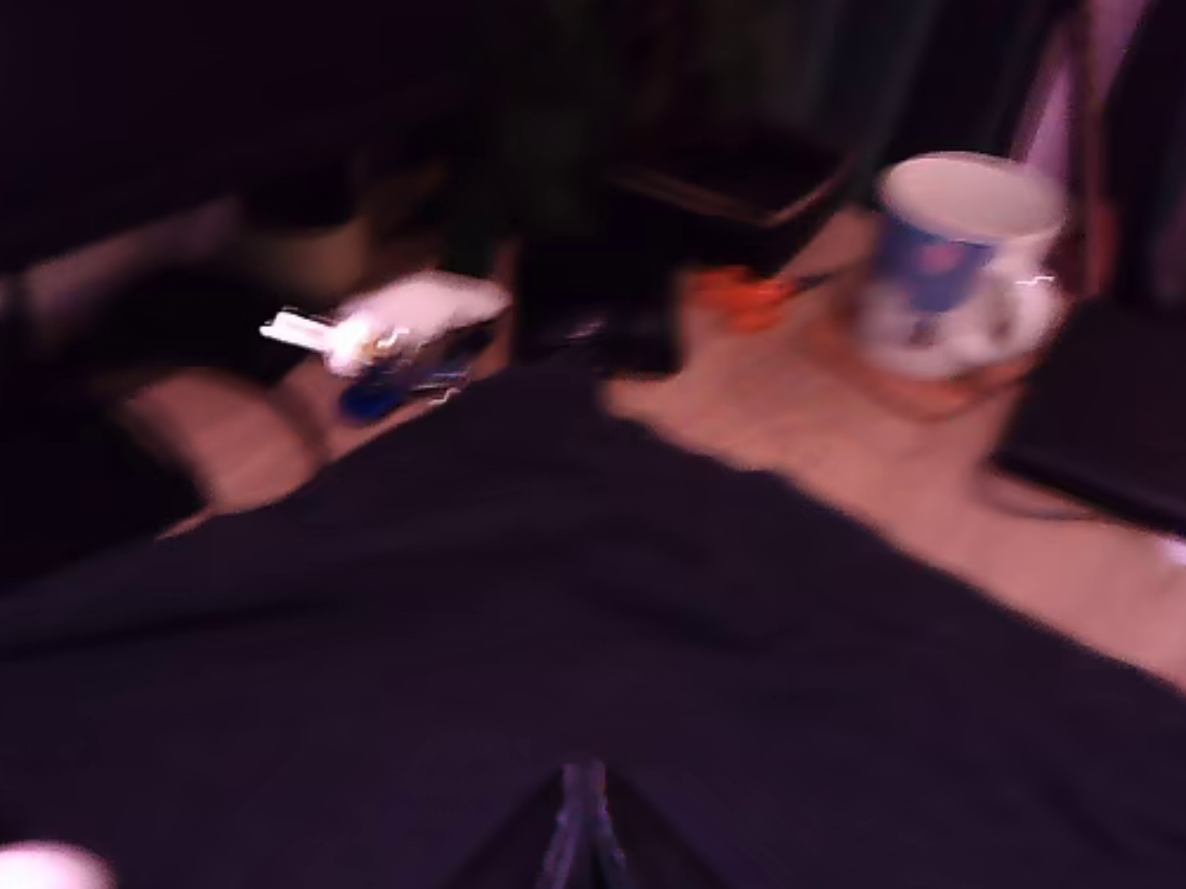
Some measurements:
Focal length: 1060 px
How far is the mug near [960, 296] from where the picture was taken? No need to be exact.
20 in
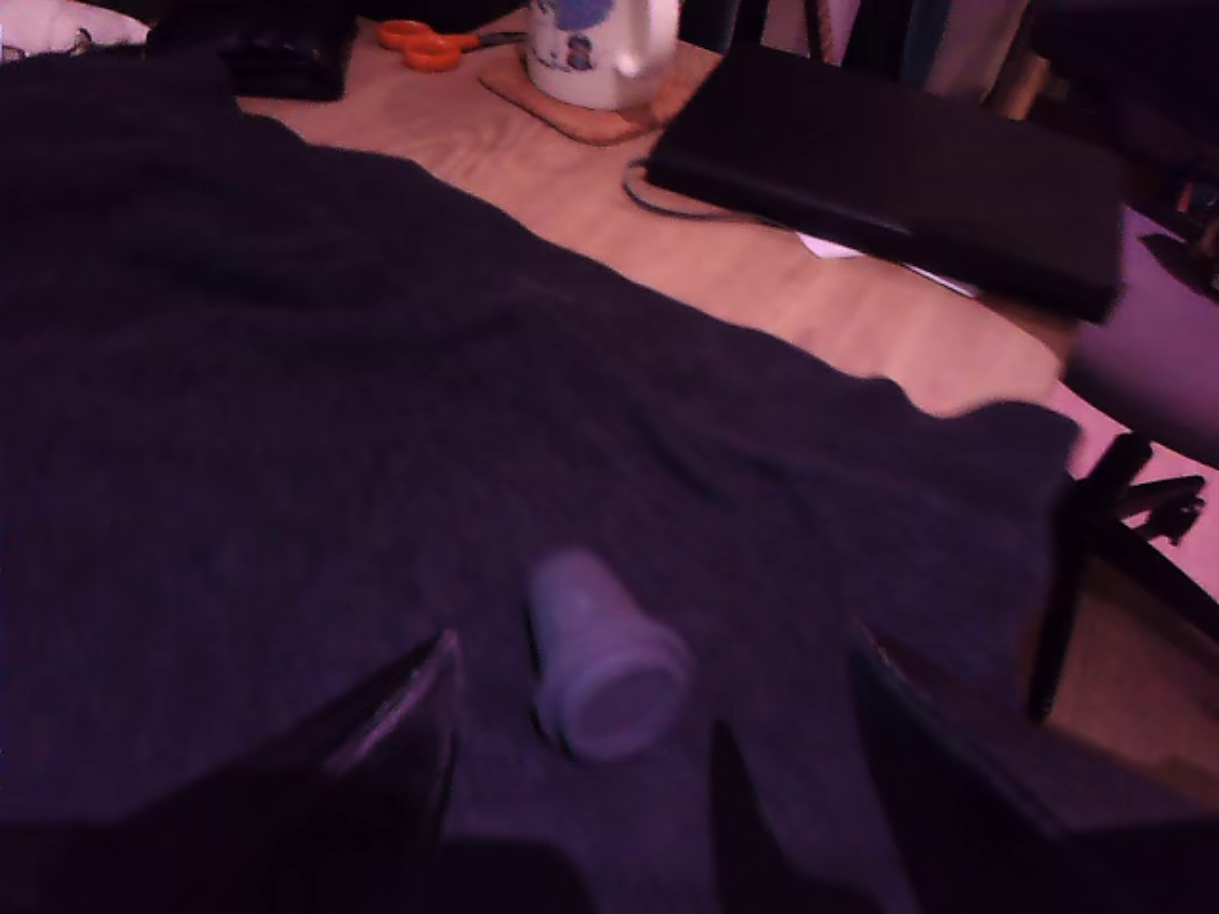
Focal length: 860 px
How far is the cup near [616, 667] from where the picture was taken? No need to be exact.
7 in
